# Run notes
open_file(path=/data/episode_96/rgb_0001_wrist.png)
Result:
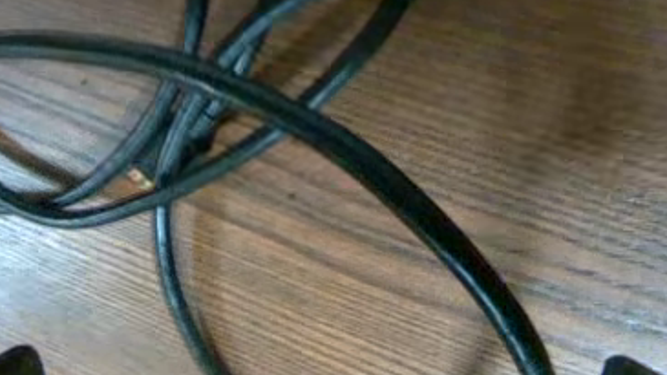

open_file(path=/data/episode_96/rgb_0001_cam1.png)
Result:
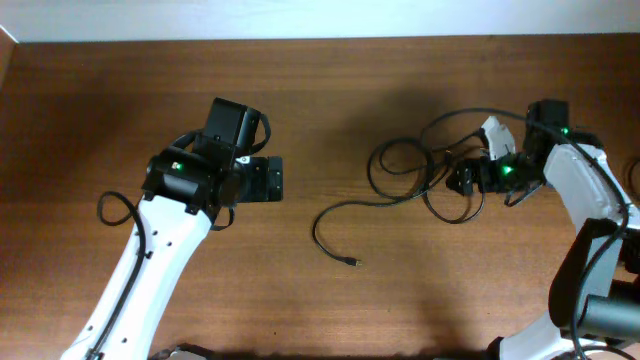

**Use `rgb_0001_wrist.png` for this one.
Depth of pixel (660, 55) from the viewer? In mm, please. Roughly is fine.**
128

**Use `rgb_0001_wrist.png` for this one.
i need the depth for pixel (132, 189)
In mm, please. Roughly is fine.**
182

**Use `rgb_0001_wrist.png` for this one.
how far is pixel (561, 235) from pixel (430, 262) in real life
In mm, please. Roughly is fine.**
33

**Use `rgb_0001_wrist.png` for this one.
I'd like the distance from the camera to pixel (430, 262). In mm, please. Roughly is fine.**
153

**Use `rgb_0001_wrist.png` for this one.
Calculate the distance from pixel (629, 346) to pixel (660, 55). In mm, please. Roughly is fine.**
67

